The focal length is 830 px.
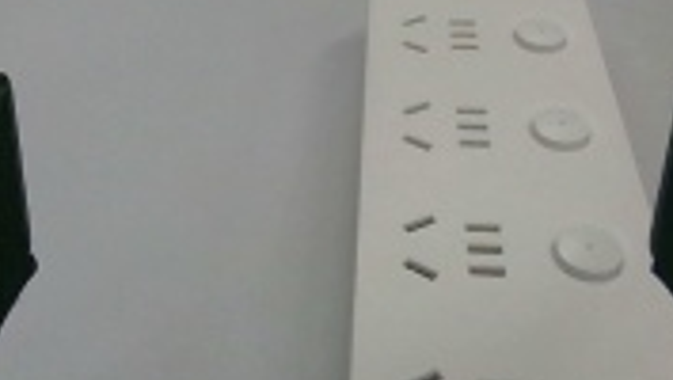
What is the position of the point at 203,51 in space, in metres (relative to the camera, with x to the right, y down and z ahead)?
(-0.049, -0.051, 0.299)

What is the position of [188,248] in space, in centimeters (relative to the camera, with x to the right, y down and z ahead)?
(-4.2, 1.6, 23.0)

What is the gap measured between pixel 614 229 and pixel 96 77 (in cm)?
18.3

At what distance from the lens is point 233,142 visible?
26.2cm

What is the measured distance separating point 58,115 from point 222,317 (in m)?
0.106

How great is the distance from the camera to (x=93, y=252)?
0.753 feet

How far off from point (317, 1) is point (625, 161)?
15.2 centimetres

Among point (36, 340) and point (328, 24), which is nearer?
point (36, 340)

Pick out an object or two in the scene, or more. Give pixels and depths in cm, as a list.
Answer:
- power strip [515, 256]: 18.8 cm

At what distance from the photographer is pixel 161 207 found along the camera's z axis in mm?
241

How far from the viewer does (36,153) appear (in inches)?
10.23

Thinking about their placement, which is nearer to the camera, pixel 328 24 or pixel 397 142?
pixel 397 142

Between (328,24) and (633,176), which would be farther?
(328,24)

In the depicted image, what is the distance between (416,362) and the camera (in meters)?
0.168

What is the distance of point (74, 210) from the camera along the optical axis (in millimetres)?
241

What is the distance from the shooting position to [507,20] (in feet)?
0.839

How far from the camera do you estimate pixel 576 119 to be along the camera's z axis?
0.220m

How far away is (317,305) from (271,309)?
0.039 feet
